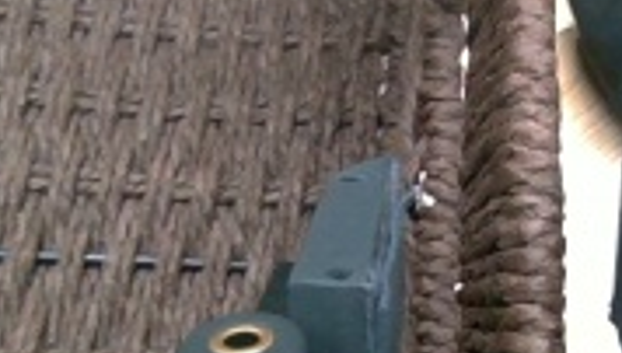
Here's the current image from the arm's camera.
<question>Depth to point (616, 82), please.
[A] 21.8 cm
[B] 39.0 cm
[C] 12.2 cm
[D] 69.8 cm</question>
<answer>[A] 21.8 cm</answer>
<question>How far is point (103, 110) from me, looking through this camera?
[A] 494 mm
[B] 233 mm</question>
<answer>[B] 233 mm</answer>
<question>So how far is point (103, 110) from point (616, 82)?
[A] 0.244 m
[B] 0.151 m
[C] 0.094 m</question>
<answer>[B] 0.151 m</answer>
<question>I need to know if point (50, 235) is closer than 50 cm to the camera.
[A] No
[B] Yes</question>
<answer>[B] Yes</answer>
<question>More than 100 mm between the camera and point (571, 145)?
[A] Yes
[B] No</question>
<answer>[A] Yes</answer>
